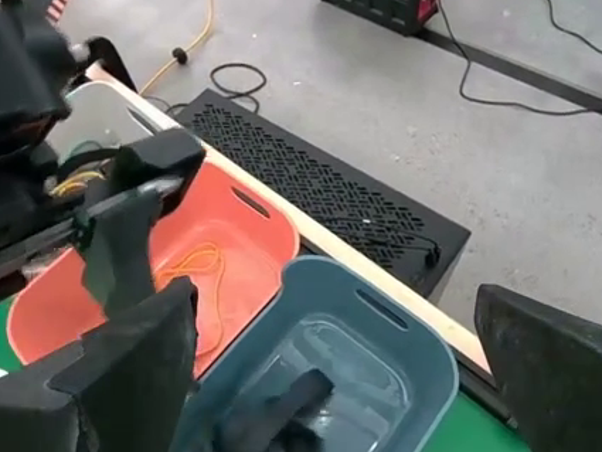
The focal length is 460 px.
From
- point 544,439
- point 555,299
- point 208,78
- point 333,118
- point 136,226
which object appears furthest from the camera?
point 208,78

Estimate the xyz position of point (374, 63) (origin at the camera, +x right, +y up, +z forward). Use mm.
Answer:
(287, 636, 1775)

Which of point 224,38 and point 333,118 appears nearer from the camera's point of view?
point 333,118

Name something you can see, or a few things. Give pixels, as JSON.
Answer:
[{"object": "dark band", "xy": [295, 396]}, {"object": "orange band", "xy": [193, 261]}]

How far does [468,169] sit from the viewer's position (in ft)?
4.865

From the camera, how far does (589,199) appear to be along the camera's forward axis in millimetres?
1377

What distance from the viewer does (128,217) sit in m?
0.181

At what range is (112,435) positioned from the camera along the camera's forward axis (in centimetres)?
6.5

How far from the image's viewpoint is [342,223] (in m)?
0.762

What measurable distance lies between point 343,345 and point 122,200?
0.801 feet

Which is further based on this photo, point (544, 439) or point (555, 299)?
point (555, 299)

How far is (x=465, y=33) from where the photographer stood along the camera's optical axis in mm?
1817

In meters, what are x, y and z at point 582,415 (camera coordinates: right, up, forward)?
(0.045, -0.030, 0.073)

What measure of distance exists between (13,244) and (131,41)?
6.840ft

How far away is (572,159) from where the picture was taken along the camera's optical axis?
4.779 ft

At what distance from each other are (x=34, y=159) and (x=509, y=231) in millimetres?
1391

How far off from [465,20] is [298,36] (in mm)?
688

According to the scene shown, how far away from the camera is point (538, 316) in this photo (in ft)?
0.280
